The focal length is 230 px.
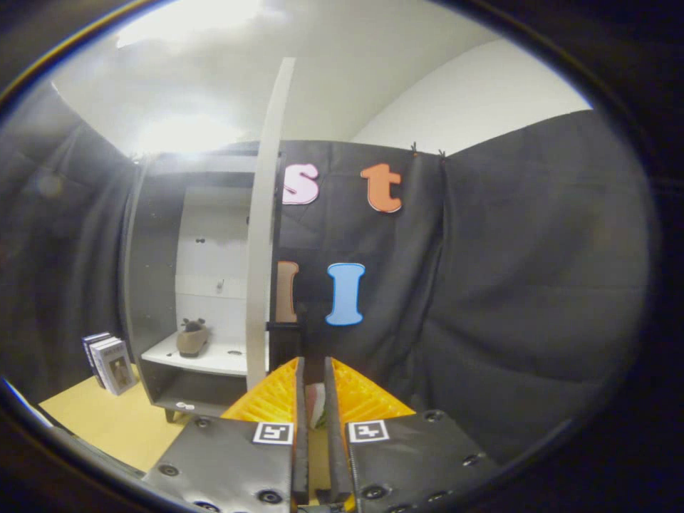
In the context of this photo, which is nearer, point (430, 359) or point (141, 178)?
point (141, 178)

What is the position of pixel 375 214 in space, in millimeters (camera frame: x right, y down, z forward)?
(136, -191, 903)

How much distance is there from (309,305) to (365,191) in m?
0.564

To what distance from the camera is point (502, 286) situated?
0.619m

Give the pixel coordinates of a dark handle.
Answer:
[283, 340]

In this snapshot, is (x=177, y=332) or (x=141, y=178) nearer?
(x=141, y=178)

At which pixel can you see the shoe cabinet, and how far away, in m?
(159, 286), 0.528 m

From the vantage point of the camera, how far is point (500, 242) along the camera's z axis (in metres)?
0.652

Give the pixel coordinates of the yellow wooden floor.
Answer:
(102, 420)

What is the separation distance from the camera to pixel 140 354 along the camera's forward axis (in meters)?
0.369

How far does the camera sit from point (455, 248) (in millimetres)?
835

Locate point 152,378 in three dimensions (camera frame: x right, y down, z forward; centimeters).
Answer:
(-51.0, 38.8, 39.5)

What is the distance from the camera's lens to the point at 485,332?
638 mm

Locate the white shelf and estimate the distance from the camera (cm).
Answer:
(209,358), 47.3 cm

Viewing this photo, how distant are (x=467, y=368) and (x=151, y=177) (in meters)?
1.189

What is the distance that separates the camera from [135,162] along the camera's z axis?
792 mm

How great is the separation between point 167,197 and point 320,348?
0.859m

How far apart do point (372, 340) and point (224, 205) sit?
0.819 metres

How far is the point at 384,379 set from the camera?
92.0 cm

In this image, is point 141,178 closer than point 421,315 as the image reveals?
Yes

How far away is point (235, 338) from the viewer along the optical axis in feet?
2.237
